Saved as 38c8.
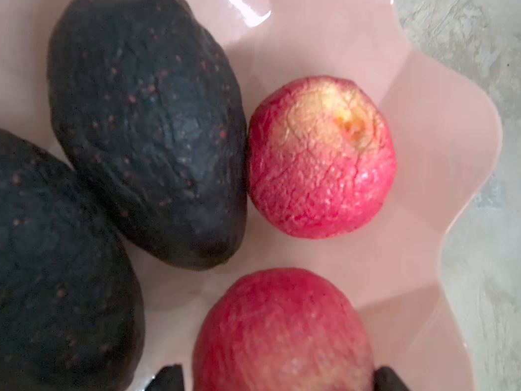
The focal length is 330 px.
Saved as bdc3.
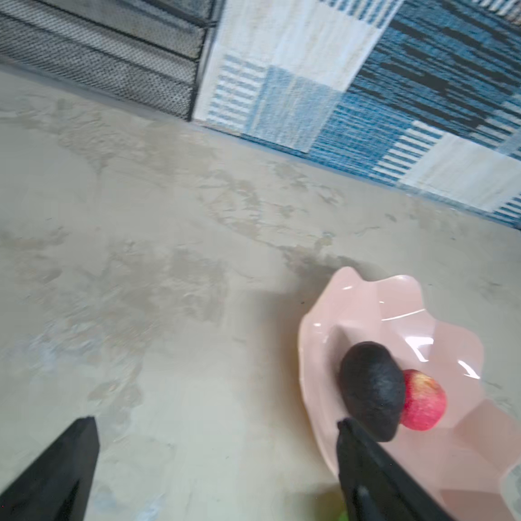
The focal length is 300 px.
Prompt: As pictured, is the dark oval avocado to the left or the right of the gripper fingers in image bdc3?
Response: Right.

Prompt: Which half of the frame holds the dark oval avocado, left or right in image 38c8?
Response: Left.

